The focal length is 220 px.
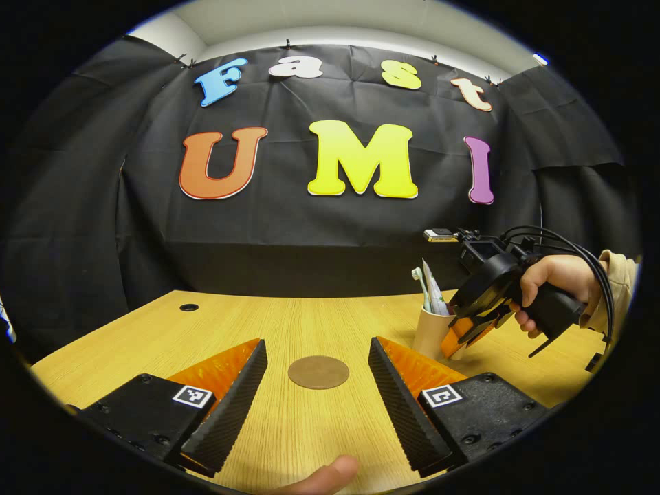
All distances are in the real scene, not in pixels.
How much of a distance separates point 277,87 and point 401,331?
0.95 meters

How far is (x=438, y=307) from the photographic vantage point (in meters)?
0.29

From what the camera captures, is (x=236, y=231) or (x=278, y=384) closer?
(x=278, y=384)

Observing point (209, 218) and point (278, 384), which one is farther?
point (209, 218)

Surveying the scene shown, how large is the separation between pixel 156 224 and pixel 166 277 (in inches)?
7.62

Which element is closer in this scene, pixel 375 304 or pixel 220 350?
pixel 220 350

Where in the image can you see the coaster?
(319, 371)

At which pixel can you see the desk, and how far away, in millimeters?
[269,323], 435 millimeters

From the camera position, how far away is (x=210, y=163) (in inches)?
21.88

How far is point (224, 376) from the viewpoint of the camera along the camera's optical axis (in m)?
0.09

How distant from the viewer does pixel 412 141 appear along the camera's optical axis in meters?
0.63

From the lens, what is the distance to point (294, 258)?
606 mm

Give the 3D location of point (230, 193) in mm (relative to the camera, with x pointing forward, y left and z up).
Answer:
(570, 284, 178)

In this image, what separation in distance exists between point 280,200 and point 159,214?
385mm

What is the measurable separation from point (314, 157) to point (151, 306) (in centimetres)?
66.5

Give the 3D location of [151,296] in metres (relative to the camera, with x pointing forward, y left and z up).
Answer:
(0.518, 0.571, -0.177)

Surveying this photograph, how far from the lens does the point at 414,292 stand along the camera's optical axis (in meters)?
0.68

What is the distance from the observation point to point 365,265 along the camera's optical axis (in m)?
0.64

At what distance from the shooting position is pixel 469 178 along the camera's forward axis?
649mm
